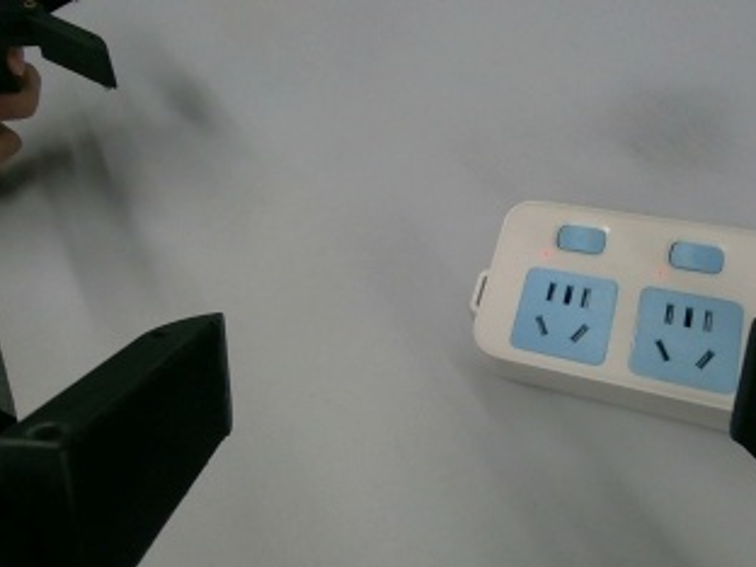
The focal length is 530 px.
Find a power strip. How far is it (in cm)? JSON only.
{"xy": [621, 296], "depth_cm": 19.3}
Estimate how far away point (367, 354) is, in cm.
23.7
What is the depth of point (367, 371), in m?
0.233
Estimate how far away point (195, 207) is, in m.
0.301
